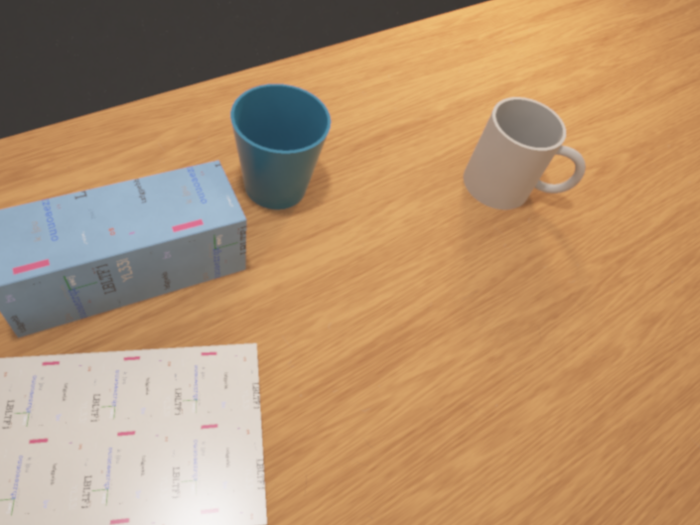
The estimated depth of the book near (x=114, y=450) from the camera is 400 mm.
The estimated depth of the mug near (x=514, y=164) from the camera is 564 mm.
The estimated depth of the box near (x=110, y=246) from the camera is 429 mm.
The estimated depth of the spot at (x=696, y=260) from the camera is 623 mm.
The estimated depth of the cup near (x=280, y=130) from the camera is 570 mm.
